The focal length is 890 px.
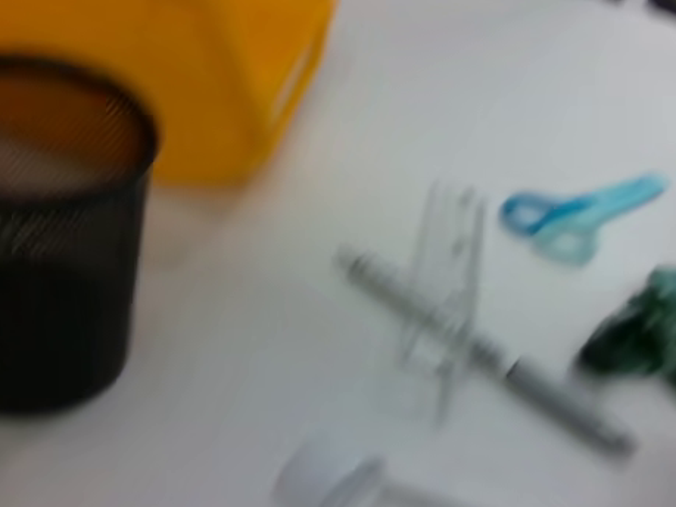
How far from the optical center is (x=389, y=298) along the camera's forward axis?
40.3 centimetres

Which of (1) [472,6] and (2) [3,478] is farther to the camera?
(1) [472,6]

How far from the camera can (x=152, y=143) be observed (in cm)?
27.9

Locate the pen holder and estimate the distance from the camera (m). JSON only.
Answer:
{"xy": [13, 223], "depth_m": 0.252}

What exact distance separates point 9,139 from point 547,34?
46.4cm

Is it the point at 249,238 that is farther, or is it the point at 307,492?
the point at 249,238

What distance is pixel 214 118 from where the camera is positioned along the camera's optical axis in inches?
15.41

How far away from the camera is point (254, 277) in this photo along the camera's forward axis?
0.394 metres

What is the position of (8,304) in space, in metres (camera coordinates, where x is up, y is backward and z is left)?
(-0.016, -0.272, 0.102)

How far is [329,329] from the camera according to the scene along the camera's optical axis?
380mm

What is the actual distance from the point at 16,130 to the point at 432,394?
7.44 inches

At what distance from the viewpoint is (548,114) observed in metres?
0.579

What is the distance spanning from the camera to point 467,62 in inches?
24.04

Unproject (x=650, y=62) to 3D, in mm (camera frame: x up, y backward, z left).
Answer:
(138, -676, -225)

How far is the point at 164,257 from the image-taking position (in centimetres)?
39.0

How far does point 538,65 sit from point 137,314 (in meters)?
0.380

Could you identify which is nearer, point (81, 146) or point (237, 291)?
point (81, 146)

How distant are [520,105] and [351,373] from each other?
280mm
